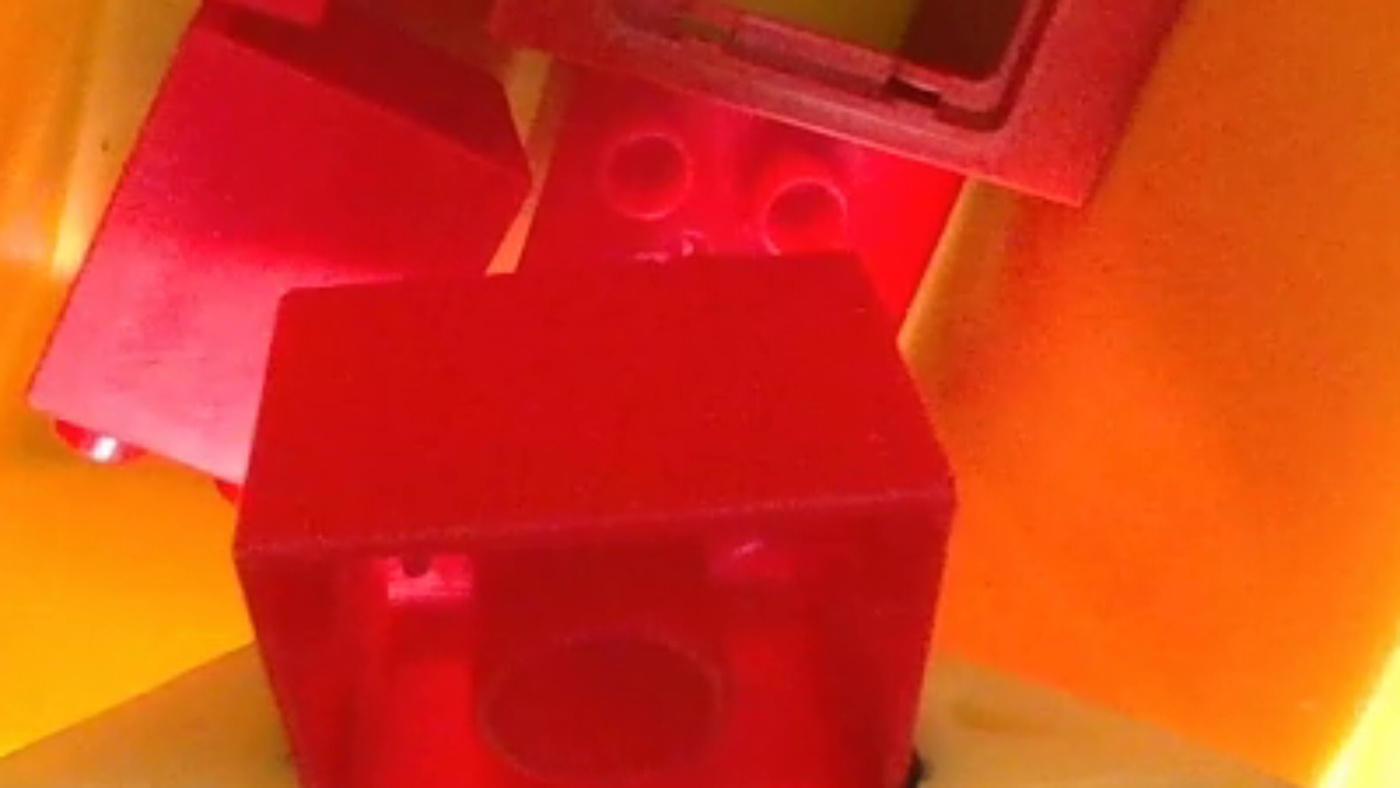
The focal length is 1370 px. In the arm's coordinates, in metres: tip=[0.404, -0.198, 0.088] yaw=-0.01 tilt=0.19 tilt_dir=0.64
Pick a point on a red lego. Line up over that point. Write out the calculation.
Red lego: at (589, 534)
Going straight down, the gripper lands at: (608, 718)
Gap right in the picture ≈ -0.004 m
Gap up in the picture ≈ 0.029 m
Picture right, in the arm's axes = (cos(yaw), sin(yaw)) = (cos(-0.01), sin(-0.01)) = (1.000, -0.010)
Picture up, in the arm's axes = (-sin(yaw), cos(yaw)) = (0.010, 1.000)
Move = gap right × picture right + gap up × picture up = -0.004 × (1.000, -0.010) + 0.029 × (0.010, 1.000) = (-0.004, 0.029) m
Goal = tip + move = (0.404, -0.198) + (-0.004, 0.029) = (0.400, -0.169) m
Length of the move = √((-0.004)² + 0.029²) = 0.029 m
Lined up already (within 0.02 m)? 0.029 ≥ 0.02, so no
